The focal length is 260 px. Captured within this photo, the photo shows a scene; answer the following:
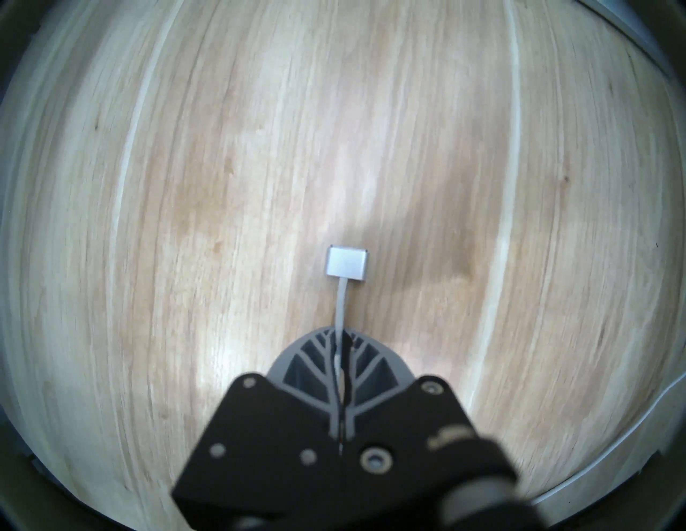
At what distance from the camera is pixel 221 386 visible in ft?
0.405

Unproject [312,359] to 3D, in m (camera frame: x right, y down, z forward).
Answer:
(-0.010, 0.038, 0.096)

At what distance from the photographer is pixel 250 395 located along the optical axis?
69 millimetres

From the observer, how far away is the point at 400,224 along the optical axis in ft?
0.381

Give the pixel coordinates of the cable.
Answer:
(341,296)

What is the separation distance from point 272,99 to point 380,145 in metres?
0.057

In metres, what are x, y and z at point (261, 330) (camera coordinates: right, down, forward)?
(-0.037, 0.034, 0.121)

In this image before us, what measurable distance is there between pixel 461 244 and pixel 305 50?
12.0cm

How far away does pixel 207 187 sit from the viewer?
0.397 feet

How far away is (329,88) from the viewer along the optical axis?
116 mm

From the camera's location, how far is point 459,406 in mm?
64

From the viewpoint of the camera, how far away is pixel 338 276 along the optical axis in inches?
4.47

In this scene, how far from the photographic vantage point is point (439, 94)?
0.113 metres

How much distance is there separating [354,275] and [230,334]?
0.067 meters

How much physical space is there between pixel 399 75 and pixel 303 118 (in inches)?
1.96
